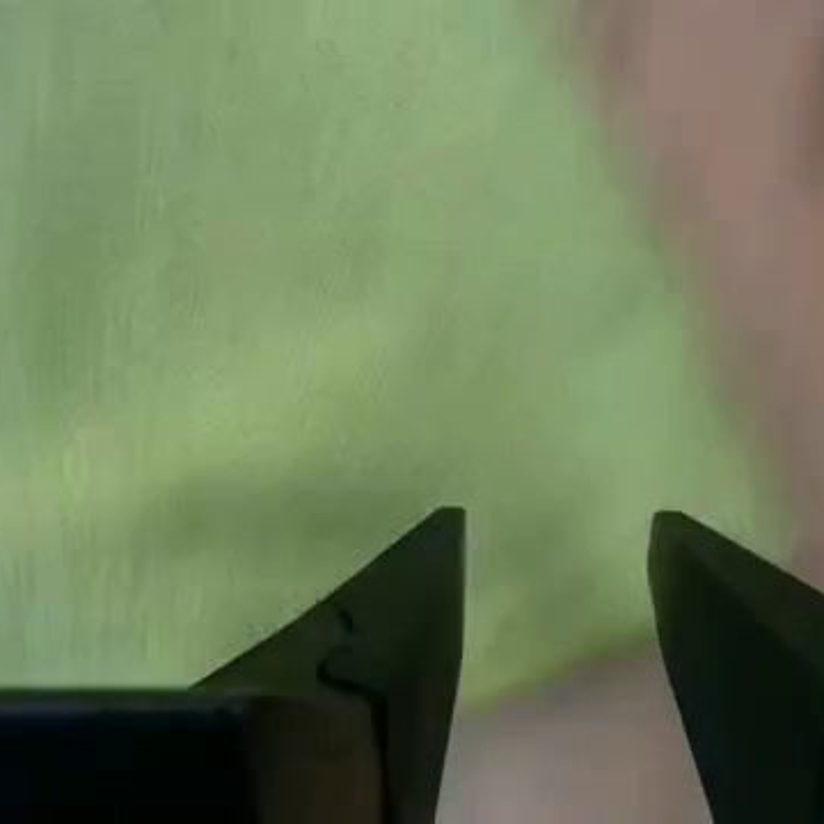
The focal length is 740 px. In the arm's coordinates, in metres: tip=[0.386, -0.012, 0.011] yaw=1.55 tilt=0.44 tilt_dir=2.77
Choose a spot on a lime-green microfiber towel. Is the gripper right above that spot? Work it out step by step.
Lime-green microfiber towel: at (227, 289)
Going straight down, the gripper lands at: (545, 535)
Error right in the picture ≈ -0.054 m
Error up in the picture ≈ 0.041 m
Picture right, in the arm's axes = (cos(yaw), sin(yaw)) = (cos(1.55), sin(1.55)) = (0.021, 1.000)
Picture up, in the arm's axes = (-sin(yaw), cos(yaw)) = (-1.000, 0.021)
Move = error right × picture right + error up × picture up = -0.054 × (0.021, 1.000) + 0.041 × (-1.000, 0.021) = (-0.042, -0.053) m
Goal = tip + move = (0.386, -0.012) + (-0.042, -0.053) = (0.344, -0.065) m
Distance to move = √((-0.042)² + (-0.053)²) = 0.068 m
Lined up (within 0.02 m)? 0.068 ≥ 0.02, so no
